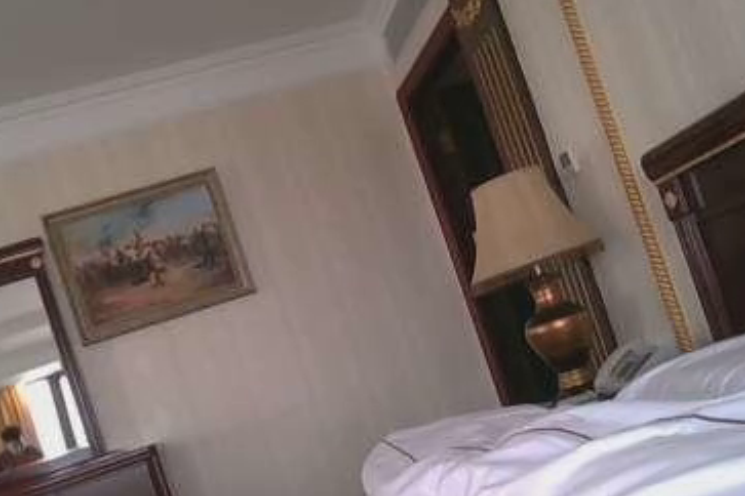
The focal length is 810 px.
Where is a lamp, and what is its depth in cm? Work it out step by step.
Pixel: (526, 228)
Opposite edges: (536, 167), (536, 353)
Span in the image = 353 − 167 = 186 px
Real span ≈ 57.7 cm
Depth = focal length × real span / span in the image = 810 × 57.7 / 186 = 251.3 cm
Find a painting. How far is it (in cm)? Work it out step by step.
Pixel: (148, 255)
Opposite edges: (64, 281), (232, 228)
Span in the image = √((232 − 64)² + (281 − 228)²) = 176 px
Real span ≈ 76.7 cm
Depth = focal length × real span / span in the image = 810 × 76.7 / 176 = 353.0 cm
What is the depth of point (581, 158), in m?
2.49
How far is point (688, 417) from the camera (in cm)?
72.8
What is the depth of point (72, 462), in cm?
338.0
